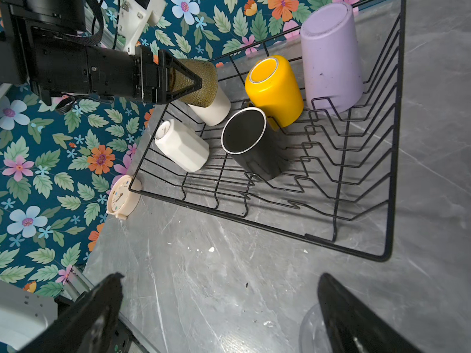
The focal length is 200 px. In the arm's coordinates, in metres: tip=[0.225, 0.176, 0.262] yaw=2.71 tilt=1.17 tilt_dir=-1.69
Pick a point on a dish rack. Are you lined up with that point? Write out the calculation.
Dish rack: at (326, 204)
Spot straight below the gripper: (326, 301)
Offset right in the image ≈ 0.037 m
Offset up in the image ≈ 0.121 m
Image right, in the arm's axes = (cos(yaw), sin(yaw)) = (cos(2.71), sin(2.71)) = (-0.908, 0.418)
Image up, in the arm's axes = (-sin(yaw), cos(yaw)) = (-0.418, -0.908)
Move = offset right × image right + offset up × image up = 0.037 × (-0.908, 0.418) + 0.121 × (-0.418, -0.908) = (-0.084, -0.094) m
New position = tip + move = (0.225, 0.176) + (-0.084, -0.094) = (0.141, 0.082) m
Distance to move = √((-0.084)² + (-0.094)²) = 0.126 m
Lined up (within 0.02 m)? 0.126 ≥ 0.02, so no
